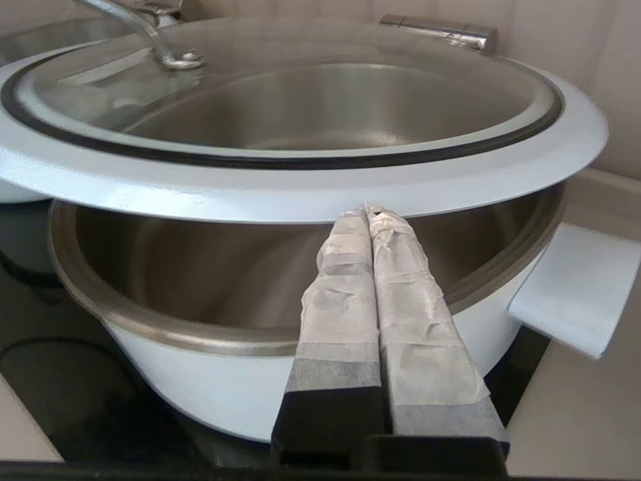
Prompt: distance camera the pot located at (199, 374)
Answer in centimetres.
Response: Roughly 20.7 centimetres.

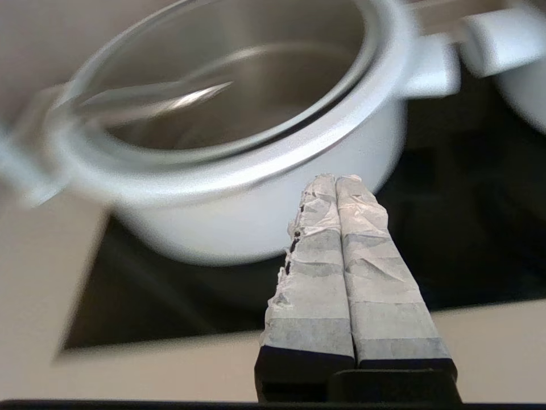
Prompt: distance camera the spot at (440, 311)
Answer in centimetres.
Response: Roughly 27.4 centimetres.

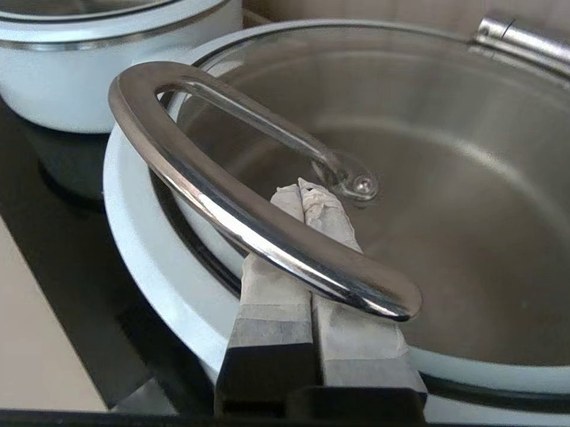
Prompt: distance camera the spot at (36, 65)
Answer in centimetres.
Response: Roughly 35.7 centimetres.

